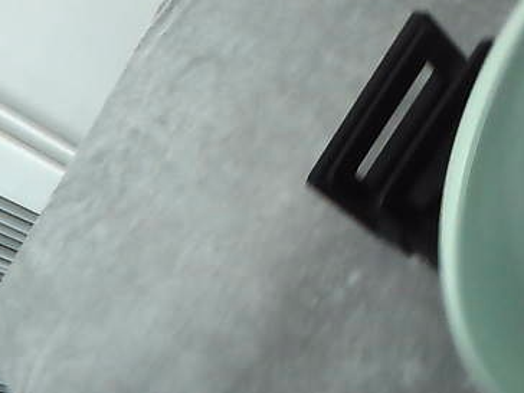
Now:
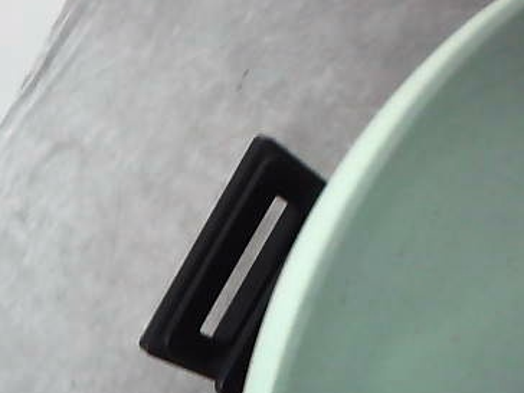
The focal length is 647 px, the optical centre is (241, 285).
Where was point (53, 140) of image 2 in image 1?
[191, 55]
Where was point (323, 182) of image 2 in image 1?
[461, 55]
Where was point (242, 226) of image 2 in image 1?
[396, 84]
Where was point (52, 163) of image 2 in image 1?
[190, 74]
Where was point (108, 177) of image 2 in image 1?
[246, 81]
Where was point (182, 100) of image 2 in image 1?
[317, 11]
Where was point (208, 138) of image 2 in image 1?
[342, 41]
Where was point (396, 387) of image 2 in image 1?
out of view
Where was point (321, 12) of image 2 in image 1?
out of view
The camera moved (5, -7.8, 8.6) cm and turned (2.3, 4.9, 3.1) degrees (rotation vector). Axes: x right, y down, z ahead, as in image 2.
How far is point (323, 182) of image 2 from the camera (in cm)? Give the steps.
Same point in image 1: (461, 55)
Lens distortion: small
Corrected for the turn = (461, 55) rotated by (-2.3, -4.9, -3.1) degrees = (387, 79)
Shift in y = 79 − 182 = -103 px
Pixels from centre = 79 − 285 = -206 px
Depth = (focal length × move down − pixels from centre × move ahead) / shift = (647 × (-7.8) − (-206) × 8.6) / (-103) = (-5046.6 − (-1771.6)) / (-103) = -3275 / (-103) = 31.8 cm
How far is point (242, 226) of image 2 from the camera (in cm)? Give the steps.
Same point in image 1: (396, 84)
Lens distortion: small
Corrected for the turn = (396, 84) rotated by (-2.3, -4.9, -3.1) degrees = (327, 109)
Shift in y = 109 − 226 = -117 px
Pixels from centre = 109 − 285 = -176 px
Depth = (focal length × move down − pixels from centre × move ahead) / shift = (647 × (-7.8) − (-176) × 8.6) / (-117) = (-5046.6 − (-1513.6)) / (-117) = -3533 / (-117) = 30.2 cm
